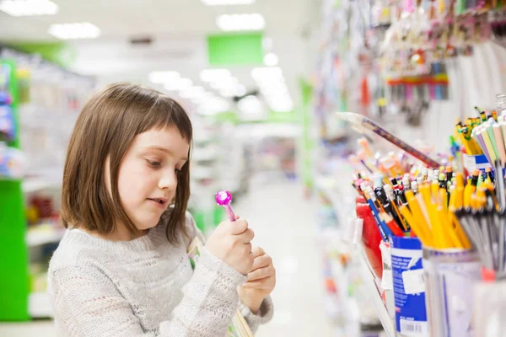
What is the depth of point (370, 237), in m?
0.843
